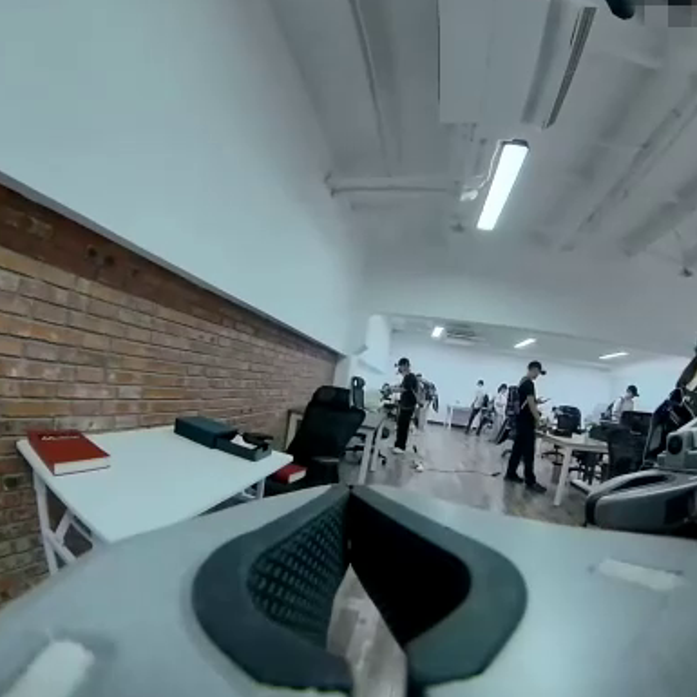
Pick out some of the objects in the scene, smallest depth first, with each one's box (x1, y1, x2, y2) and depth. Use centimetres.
ceiling light: [478, 141, 529, 230], 152.4 cm
black office chair: [264, 386, 366, 494], 202.0 cm
black office chair: [552, 406, 583, 436], 383.0 cm
white ceiling air conditioner: [442, 328, 478, 346], 507.2 cm

